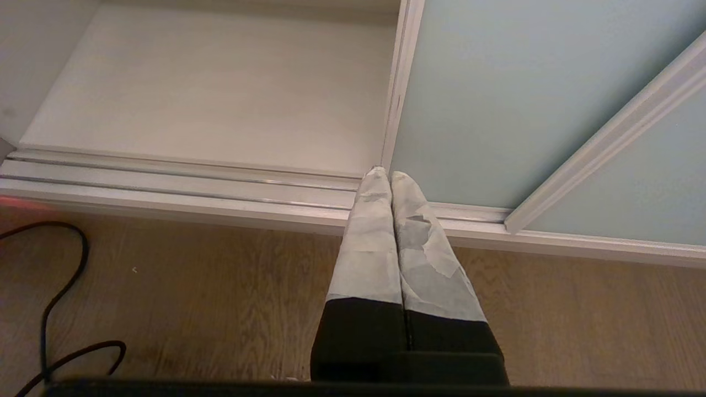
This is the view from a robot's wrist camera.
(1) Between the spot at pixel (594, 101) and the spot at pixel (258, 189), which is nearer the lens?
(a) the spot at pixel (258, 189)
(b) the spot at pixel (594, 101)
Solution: b
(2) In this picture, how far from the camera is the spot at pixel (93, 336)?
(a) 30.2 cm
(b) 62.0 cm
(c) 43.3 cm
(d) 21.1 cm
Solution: b
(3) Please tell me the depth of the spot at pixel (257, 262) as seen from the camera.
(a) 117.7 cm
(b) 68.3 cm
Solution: b
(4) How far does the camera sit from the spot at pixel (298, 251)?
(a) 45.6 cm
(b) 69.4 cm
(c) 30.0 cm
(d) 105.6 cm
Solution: b
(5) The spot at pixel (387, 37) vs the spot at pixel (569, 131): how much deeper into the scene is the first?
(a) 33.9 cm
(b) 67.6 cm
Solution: a
